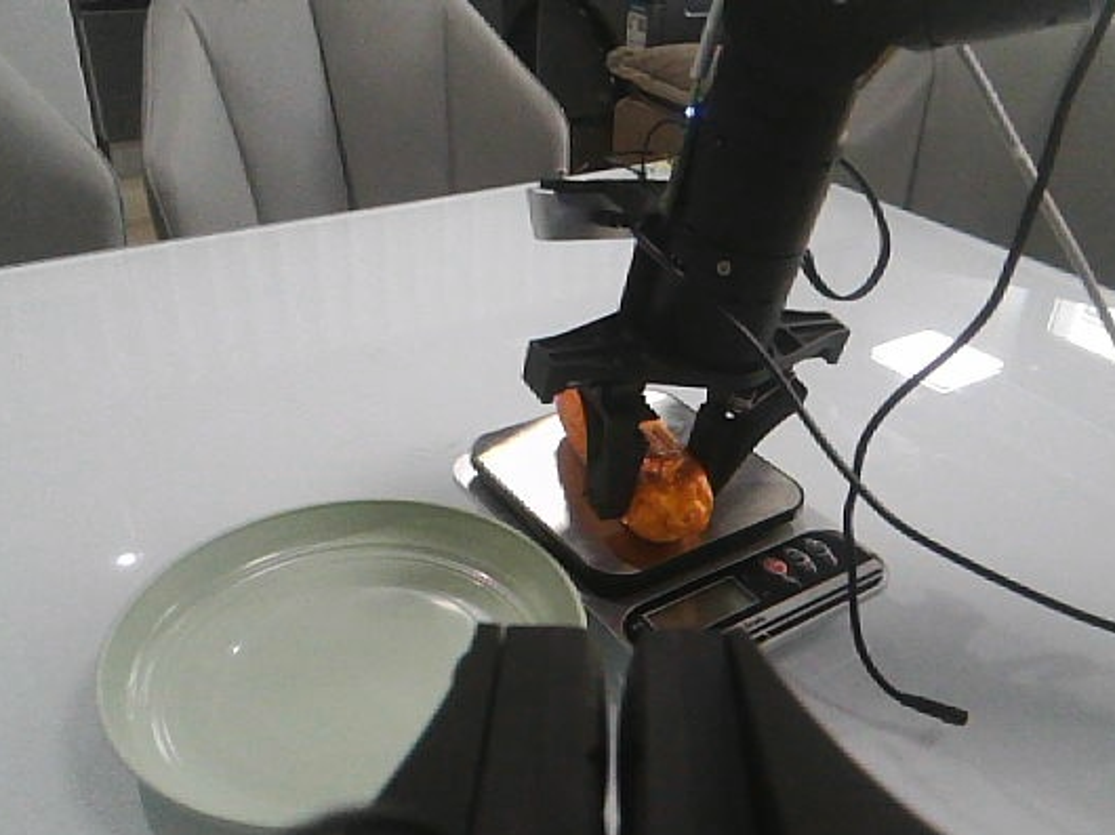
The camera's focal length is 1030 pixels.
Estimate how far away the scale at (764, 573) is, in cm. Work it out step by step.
Real span: about 20.2 cm
Opposite edges: (488, 507), (880, 585)
Span in pixels = sqrt((880 - 488)^2 + (585 - 507)^2) = 400 px
Distance = focal length * real span / span in pixels = 1030 * 20.2 / 400 = 52.0 cm
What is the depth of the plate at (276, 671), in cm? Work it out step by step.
Real span: about 18.9 cm
Opposite edges: (150, 783), (473, 516)
Span in pixels = sqrt((473 - 150)^2 + (783 - 516)^2) = 419 px
Distance = focal length * real span / span in pixels = 1030 * 18.9 / 419 = 46.5 cm
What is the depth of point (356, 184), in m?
1.23
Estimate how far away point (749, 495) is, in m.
0.53
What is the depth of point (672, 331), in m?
0.42
